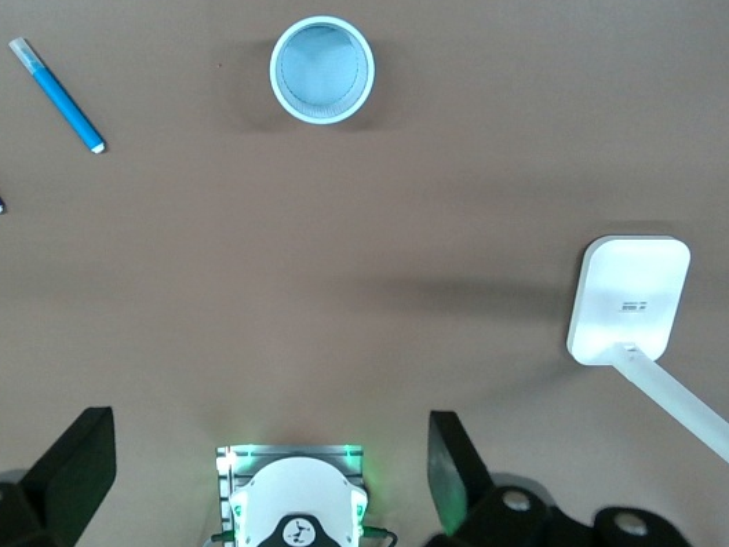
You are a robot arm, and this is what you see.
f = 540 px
Seen from the camera, the pale blue cup at column 323, row 69 lies at a depth of 55 cm.
Before approaching the pale blue cup at column 323, row 69, the arm must first move 2 cm to the right and 18 cm up.
